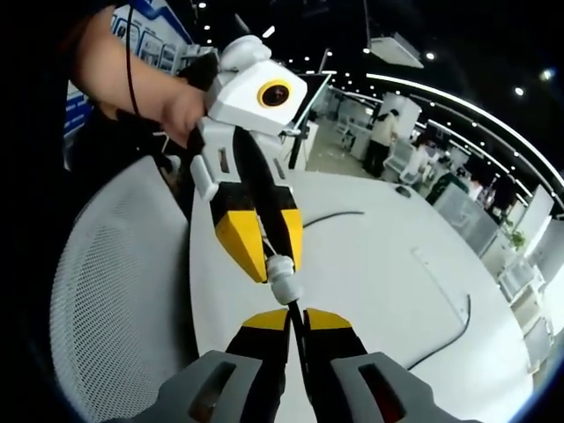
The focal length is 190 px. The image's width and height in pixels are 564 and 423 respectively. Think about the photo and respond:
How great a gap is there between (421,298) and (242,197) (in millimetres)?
457

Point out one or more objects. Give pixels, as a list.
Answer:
- cable (295, 318)

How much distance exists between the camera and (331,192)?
0.619 m

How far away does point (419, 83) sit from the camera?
281.1cm

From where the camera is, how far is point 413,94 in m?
3.481

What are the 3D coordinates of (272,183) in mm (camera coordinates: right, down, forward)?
(-14, -28, 144)

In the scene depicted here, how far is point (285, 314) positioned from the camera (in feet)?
0.311

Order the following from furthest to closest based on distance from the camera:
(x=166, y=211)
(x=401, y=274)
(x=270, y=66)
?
1. (x=401, y=274)
2. (x=166, y=211)
3. (x=270, y=66)

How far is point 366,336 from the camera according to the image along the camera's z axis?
251 millimetres

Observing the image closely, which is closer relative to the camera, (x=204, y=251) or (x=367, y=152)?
(x=204, y=251)

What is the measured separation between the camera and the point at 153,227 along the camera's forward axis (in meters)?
0.254

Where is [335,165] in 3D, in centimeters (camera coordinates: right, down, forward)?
(79.5, -95.5, 315.7)

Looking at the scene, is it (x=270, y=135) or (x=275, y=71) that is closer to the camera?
(x=275, y=71)

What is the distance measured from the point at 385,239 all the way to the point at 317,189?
274mm

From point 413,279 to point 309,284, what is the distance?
290 mm

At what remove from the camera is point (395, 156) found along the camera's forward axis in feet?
8.301

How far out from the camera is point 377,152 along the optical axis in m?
3.007

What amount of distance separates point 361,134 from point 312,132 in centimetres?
238.5
